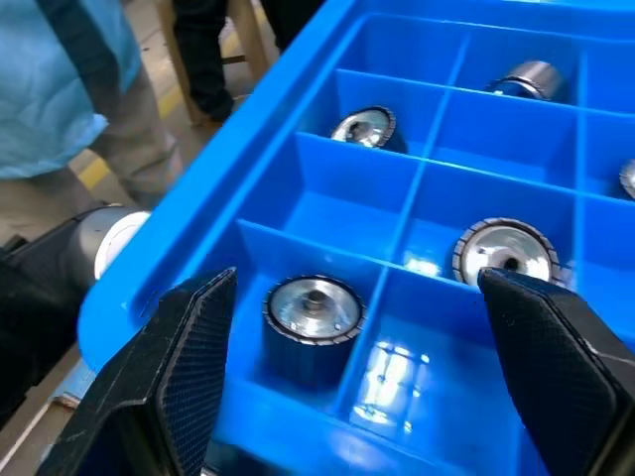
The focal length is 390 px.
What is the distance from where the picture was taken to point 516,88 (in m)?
0.179

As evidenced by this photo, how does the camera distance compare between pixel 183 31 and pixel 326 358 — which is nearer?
pixel 326 358

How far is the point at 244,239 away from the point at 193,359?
76 mm

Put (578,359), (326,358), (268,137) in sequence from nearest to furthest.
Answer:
1. (578,359)
2. (326,358)
3. (268,137)

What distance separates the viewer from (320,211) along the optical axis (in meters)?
0.179

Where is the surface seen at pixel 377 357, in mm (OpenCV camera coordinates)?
(24, 43, 140)

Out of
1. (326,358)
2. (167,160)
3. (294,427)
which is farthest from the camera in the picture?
(167,160)

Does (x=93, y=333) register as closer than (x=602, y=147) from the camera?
Yes

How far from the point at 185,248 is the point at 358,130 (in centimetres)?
9.9

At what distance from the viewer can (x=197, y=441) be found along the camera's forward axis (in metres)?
0.070

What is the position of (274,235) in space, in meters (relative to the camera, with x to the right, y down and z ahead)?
(-0.013, -0.001, 0.137)

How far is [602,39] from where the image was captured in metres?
0.179

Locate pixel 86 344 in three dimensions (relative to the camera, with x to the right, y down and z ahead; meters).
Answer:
(-0.058, 0.028, 0.101)

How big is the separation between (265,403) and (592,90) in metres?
0.215

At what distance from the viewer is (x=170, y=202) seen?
12.7cm

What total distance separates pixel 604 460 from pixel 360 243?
0.380 ft

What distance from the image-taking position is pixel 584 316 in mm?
71

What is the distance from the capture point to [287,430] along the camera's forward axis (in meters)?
0.088

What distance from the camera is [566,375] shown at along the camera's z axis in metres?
0.067

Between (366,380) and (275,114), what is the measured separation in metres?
0.108

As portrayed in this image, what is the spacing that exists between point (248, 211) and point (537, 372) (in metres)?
0.105

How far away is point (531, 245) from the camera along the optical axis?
13.5 centimetres

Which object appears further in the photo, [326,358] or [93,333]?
[326,358]
